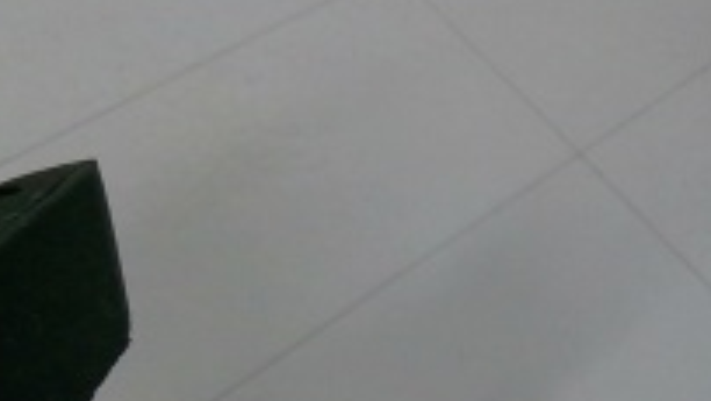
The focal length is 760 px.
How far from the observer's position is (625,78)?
0.236 m

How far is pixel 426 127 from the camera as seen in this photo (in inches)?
8.98

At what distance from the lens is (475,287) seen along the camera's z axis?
0.201 meters

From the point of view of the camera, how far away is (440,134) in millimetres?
227

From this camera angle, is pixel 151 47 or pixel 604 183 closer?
pixel 604 183

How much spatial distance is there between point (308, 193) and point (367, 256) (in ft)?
0.085

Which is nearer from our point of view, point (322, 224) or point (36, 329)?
point (36, 329)

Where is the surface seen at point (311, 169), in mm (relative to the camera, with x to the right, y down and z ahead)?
(-12, -9, 222)

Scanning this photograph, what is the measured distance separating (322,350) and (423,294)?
30mm

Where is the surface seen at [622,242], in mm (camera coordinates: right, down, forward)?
(75, 12, 206)

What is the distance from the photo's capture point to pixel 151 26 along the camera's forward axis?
0.251m

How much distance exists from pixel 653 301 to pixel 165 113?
150mm

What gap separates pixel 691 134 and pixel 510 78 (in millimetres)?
59

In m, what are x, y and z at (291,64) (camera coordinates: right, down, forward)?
(-0.019, -0.042, 0.242)

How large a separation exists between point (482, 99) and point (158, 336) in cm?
11.6

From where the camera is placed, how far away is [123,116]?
233mm

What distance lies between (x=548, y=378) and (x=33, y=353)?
140mm

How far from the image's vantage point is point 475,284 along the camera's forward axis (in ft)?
0.660

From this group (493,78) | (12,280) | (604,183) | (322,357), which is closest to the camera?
(12,280)

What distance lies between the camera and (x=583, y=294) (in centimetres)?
19.8

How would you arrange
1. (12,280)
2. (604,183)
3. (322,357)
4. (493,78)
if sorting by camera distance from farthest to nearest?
1. (493,78)
2. (604,183)
3. (322,357)
4. (12,280)

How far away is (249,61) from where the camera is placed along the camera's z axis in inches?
9.56

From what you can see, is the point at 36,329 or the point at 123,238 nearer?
the point at 36,329
